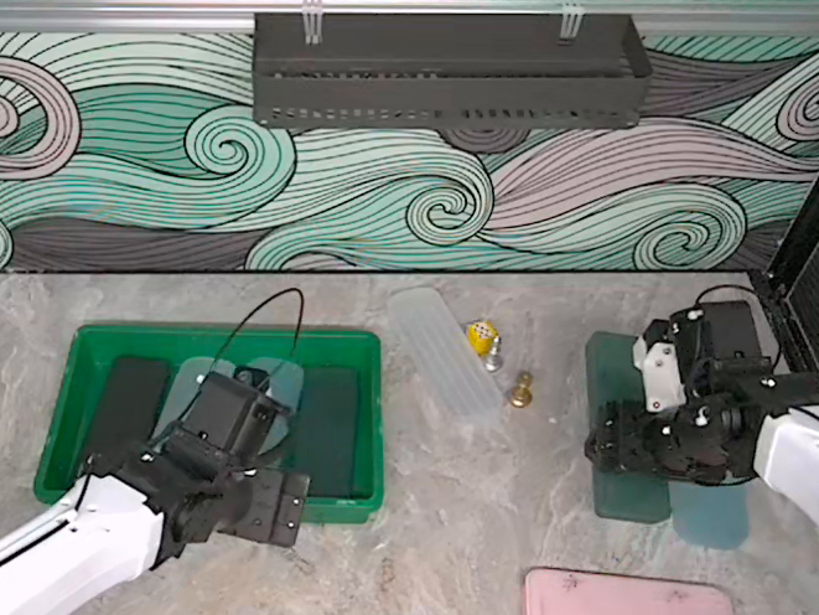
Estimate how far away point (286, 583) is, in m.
0.949
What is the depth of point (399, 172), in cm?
115.5
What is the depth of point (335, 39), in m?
0.971
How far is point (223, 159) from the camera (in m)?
1.144
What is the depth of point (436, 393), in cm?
109.2
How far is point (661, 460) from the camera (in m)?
0.796
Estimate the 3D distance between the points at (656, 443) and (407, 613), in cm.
31.0
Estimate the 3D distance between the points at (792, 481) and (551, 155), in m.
0.634
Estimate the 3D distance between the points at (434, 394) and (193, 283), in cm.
37.0
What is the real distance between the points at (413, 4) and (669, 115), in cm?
34.9
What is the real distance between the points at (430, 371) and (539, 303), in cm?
20.3
